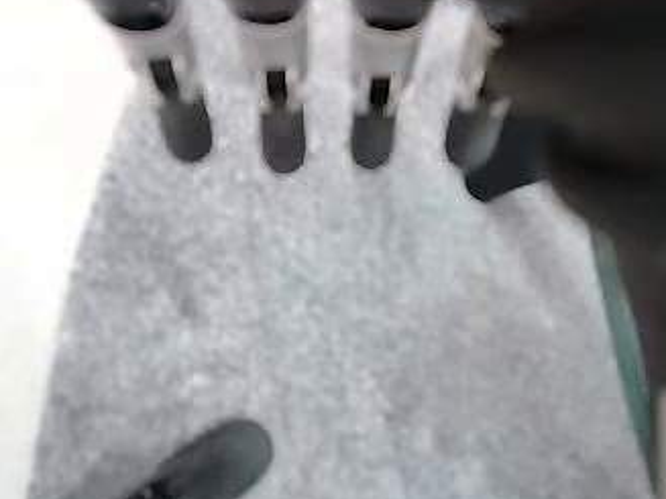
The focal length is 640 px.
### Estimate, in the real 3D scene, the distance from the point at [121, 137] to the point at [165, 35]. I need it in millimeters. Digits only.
603

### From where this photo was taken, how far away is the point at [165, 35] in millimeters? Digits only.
125

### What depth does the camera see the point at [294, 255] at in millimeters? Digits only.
678

